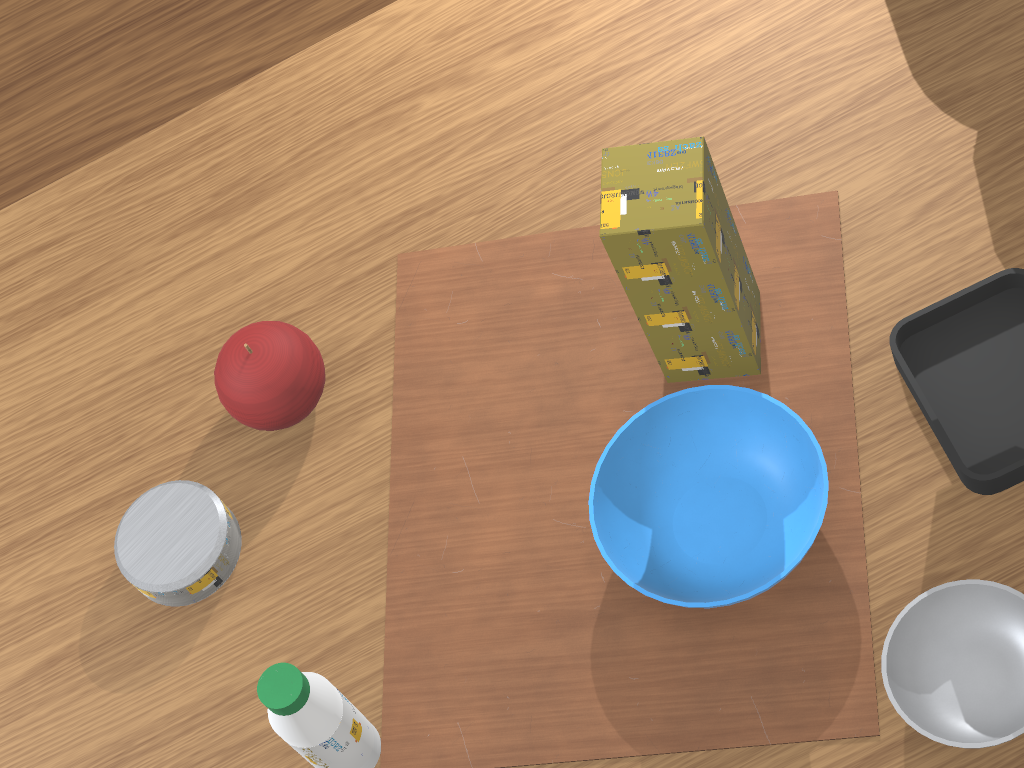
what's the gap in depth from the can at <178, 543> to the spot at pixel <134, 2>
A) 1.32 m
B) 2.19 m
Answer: A
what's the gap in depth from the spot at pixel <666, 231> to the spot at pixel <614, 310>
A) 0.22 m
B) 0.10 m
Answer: A
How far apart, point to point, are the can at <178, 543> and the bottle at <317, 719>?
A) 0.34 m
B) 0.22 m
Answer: B
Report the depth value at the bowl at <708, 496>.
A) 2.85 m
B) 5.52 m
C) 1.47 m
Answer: C
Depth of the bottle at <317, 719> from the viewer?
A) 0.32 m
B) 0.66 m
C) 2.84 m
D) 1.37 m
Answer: D
